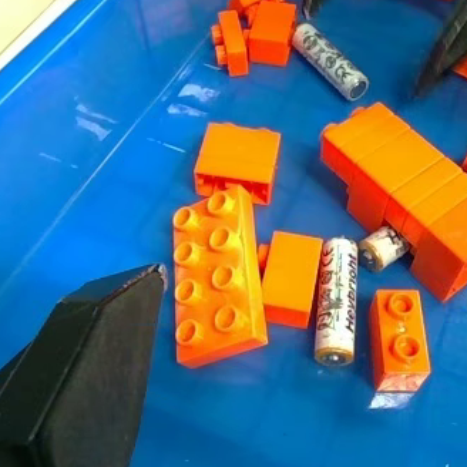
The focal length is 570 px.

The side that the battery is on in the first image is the right.
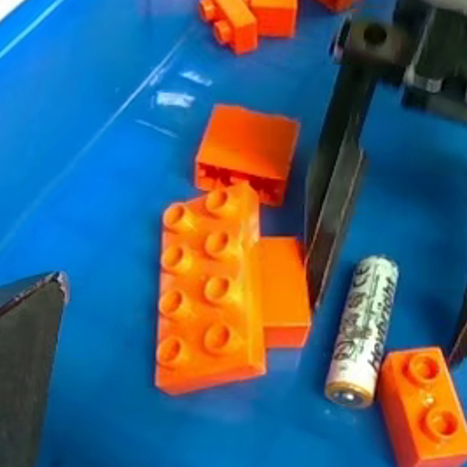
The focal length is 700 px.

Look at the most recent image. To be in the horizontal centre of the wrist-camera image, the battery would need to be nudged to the left.
